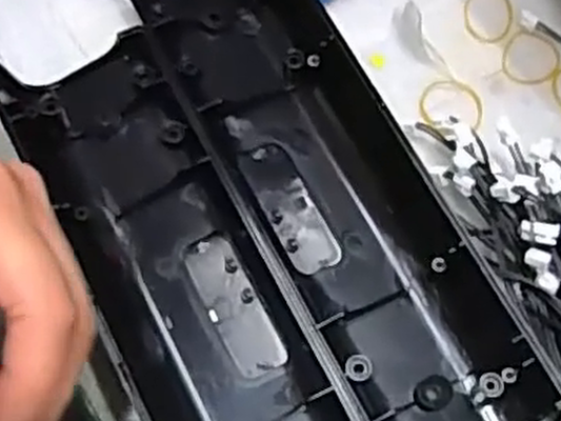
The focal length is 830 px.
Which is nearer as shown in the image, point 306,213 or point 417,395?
point 417,395

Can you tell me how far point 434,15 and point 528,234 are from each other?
128mm

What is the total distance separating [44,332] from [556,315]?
19.0 cm

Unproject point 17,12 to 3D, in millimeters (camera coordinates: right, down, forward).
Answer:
(-116, -88, 383)

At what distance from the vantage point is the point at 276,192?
0.35 meters

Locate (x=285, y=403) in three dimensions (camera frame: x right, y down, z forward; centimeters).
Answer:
(0.2, 7.4, 31.3)

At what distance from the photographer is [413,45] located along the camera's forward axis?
0.39m

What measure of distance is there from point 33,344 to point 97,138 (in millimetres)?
143

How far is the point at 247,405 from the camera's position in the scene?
316mm

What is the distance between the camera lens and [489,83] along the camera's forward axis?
387mm

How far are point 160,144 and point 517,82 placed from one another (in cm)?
16.9

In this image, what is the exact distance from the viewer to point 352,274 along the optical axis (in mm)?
333

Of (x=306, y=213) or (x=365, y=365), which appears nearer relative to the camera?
(x=365, y=365)

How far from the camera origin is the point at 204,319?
0.33 m

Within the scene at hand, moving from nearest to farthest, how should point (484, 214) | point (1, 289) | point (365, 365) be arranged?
point (1, 289), point (365, 365), point (484, 214)

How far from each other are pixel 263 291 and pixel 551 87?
0.565 feet

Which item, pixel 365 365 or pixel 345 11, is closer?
pixel 365 365

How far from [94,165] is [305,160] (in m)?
0.09

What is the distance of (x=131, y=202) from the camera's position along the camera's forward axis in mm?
347

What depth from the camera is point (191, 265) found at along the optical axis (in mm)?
337

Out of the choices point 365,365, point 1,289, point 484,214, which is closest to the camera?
point 1,289

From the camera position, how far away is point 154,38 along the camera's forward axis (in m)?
0.36

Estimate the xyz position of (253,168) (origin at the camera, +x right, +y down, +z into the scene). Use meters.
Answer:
(-0.011, -0.018, 0.355)
